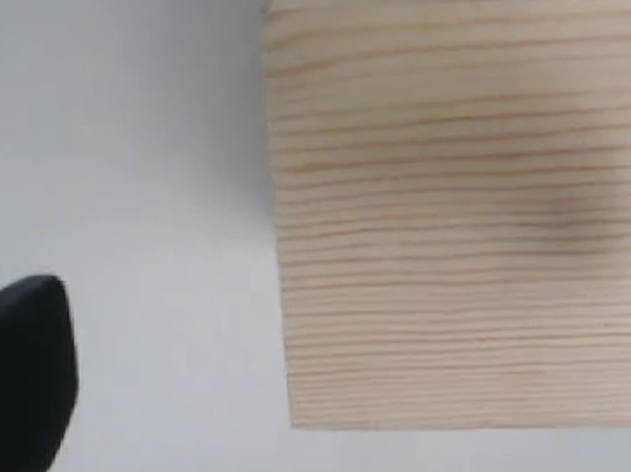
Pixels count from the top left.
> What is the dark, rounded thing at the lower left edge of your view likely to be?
Probably a gripper finger
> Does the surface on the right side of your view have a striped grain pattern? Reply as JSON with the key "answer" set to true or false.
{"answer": true}
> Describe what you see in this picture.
A pale wooden block or board with wavy grain lines sits on a plain whitish-grey surface, with a black rounded shape at the lower left edge.
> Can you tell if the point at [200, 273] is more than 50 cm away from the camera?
Nope
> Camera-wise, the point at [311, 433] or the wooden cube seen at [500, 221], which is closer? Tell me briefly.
the wooden cube seen at [500, 221]
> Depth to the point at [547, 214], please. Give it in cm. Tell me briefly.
Around 14 cm.
